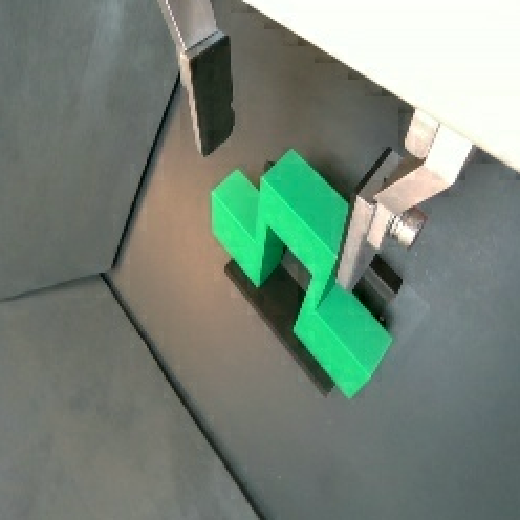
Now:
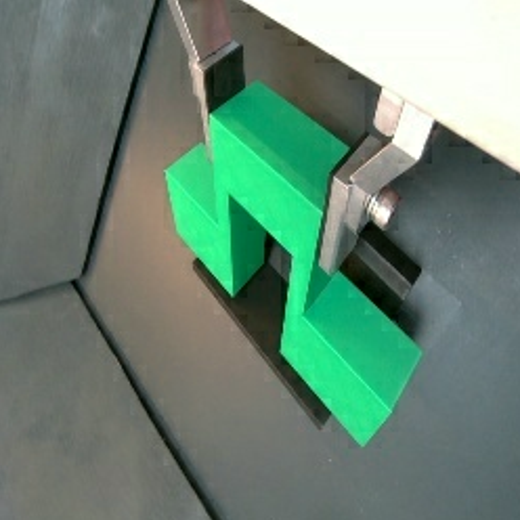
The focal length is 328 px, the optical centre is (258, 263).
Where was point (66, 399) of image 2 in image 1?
[101, 375]
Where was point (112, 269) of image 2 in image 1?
[140, 264]
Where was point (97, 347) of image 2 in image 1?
[126, 331]
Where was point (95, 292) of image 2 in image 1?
[123, 284]
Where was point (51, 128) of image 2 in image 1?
[93, 143]
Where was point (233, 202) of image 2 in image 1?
[271, 231]
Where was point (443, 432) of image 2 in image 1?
[415, 400]
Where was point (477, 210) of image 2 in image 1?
[443, 240]
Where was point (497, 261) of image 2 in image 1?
[456, 277]
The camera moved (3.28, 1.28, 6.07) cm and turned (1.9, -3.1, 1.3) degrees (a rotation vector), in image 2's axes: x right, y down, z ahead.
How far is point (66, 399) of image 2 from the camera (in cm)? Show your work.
Same point in image 1: (101, 375)
Lens distortion: small, but non-square pixels can throw off triangulation
Depth by eye ≈ 32.8 cm
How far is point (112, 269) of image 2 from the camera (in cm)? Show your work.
Same point in image 1: (140, 264)
Lens distortion: small
With the camera's turn undone = (140, 264) rotated by (-1.9, 3.1, -1.3) degrees = (160, 277)
Shift in x = 160 - 112 = 48 px
Pixels from centre = 160 - 258 = -98 px
Depth = (focal length · move right - pixels from centre · move ahead) / shift = (328 · 3.28 - (-98) · 6.07) / 48 = (1075.84 - (-594.86)) / 48 = 1670.7 / 48 = 34.8 cm
